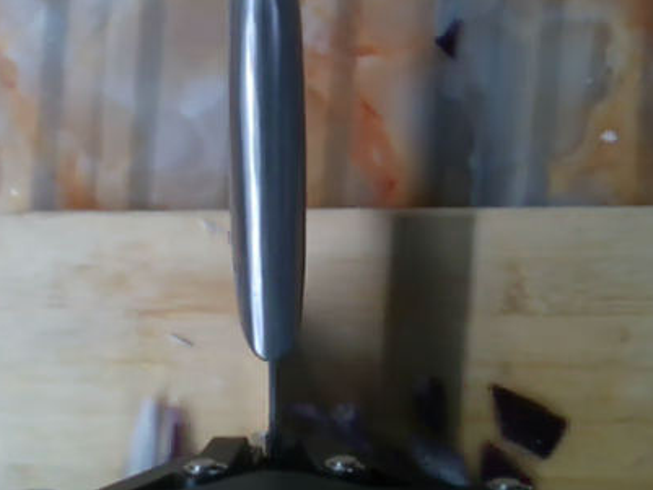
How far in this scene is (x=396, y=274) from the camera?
276 mm

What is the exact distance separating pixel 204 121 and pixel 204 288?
2.77 inches

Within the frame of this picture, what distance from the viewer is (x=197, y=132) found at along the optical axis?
29.8cm

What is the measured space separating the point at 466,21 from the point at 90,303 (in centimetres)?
18.4

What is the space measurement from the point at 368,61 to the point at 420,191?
5.6 cm

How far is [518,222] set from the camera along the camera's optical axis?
27.5cm

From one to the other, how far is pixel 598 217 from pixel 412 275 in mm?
70

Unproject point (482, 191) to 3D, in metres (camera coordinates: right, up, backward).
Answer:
(0.062, 0.021, -0.294)

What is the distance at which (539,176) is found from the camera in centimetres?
29.3

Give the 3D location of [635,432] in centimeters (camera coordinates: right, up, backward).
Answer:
(11.1, -6.7, -27.3)

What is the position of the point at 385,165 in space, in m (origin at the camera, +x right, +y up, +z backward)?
(0.023, 0.032, -0.296)

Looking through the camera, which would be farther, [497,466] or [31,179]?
[31,179]

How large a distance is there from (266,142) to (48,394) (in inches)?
7.00

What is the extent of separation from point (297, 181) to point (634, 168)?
7.28 inches

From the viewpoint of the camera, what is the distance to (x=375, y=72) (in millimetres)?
296

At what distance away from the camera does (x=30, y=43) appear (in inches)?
11.83

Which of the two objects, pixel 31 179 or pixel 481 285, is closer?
pixel 481 285

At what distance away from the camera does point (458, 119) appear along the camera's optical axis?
29.5 cm

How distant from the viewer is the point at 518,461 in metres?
0.27

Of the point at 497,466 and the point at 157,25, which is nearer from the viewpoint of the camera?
the point at 497,466

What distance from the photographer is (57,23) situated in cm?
30.0
